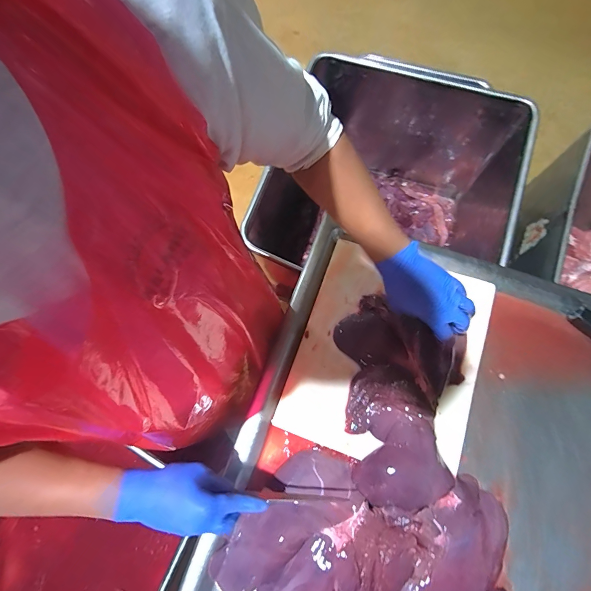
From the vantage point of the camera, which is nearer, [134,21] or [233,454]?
[134,21]

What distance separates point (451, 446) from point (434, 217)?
1046mm

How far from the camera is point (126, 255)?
217mm

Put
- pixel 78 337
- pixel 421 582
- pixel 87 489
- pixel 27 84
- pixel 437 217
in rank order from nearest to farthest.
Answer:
pixel 27 84 → pixel 78 337 → pixel 87 489 → pixel 421 582 → pixel 437 217

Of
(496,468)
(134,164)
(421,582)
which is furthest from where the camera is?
(496,468)

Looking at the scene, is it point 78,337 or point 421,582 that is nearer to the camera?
point 78,337

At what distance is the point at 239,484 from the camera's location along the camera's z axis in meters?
0.515

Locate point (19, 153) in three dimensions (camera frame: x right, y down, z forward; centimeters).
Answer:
(-12.6, -6.4, 15.3)

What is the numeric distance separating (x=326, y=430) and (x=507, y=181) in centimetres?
134.2

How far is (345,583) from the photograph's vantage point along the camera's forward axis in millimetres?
472

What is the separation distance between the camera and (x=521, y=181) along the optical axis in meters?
0.841

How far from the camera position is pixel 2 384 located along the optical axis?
209mm

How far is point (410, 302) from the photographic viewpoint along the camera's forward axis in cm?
49.4

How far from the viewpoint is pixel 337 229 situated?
0.647 m

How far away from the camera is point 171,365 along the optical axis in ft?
1.041

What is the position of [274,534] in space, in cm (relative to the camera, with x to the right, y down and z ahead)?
(-3.2, 36.7, 49.5)

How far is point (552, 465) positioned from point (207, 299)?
2.048 feet

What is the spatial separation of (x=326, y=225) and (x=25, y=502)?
0.589 m

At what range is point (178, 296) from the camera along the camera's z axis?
10.67 inches

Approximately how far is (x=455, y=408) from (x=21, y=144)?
0.612 meters

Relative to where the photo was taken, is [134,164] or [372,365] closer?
[134,164]

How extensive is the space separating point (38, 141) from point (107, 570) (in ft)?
4.056

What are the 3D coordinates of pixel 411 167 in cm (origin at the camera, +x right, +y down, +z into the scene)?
(46.5, -51.2, 135.8)
